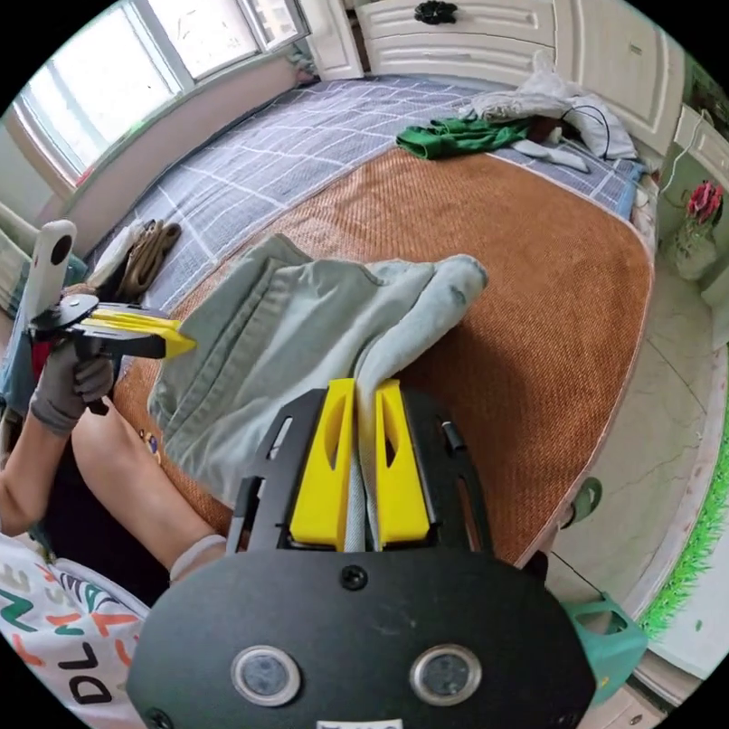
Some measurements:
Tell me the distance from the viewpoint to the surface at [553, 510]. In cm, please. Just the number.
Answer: 21.4
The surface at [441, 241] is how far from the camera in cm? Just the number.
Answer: 40.4
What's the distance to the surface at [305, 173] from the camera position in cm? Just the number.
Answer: 62.7
